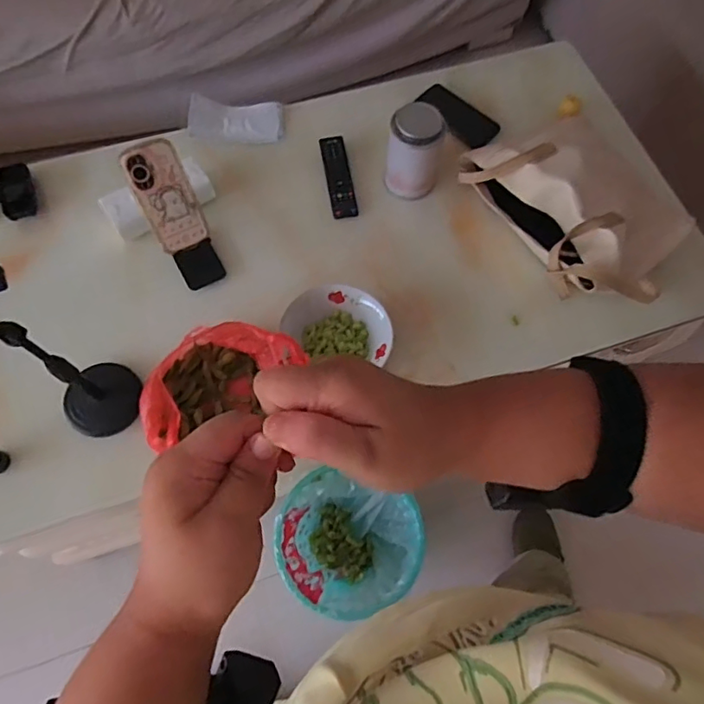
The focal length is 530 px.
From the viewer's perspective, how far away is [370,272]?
91.1 centimetres

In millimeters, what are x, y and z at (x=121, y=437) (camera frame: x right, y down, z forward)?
(-431, 159, 1001)

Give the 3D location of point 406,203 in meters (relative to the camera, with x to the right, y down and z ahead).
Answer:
(0.094, -0.258, 0.930)

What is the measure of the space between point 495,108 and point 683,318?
1.674 feet

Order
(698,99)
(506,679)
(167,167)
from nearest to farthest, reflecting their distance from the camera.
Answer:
(506,679)
(167,167)
(698,99)

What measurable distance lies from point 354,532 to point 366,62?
123.3 centimetres

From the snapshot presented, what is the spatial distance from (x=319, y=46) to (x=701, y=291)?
43.76 inches

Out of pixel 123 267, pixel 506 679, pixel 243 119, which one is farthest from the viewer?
pixel 243 119

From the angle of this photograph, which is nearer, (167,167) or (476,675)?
(476,675)

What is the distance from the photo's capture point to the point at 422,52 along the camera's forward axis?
1498 millimetres

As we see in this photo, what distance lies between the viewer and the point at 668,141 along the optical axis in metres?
1.517

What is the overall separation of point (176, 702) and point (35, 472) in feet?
2.573

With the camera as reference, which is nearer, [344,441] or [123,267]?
[344,441]

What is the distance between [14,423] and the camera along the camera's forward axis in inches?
33.96

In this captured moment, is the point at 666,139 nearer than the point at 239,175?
No

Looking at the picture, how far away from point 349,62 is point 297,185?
72.7 cm

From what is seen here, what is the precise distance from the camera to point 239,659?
301mm

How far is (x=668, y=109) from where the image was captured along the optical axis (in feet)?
4.857

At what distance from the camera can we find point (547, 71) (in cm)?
102.9

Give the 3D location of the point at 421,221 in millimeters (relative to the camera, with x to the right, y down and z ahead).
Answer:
(121, -226, 927)

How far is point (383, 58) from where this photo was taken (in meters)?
1.487

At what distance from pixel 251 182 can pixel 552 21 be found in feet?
4.303

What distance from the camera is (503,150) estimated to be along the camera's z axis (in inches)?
35.16
